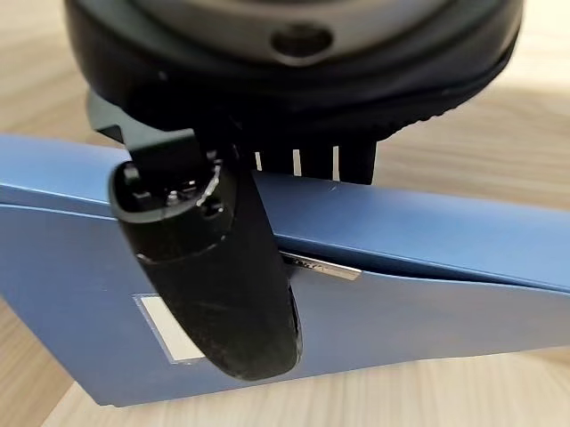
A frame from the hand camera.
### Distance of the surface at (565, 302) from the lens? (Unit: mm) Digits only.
84

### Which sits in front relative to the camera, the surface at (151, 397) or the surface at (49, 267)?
surface at (49, 267)

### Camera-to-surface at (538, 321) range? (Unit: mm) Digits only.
93

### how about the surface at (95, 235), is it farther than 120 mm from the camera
No

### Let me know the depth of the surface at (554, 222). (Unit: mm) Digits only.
92

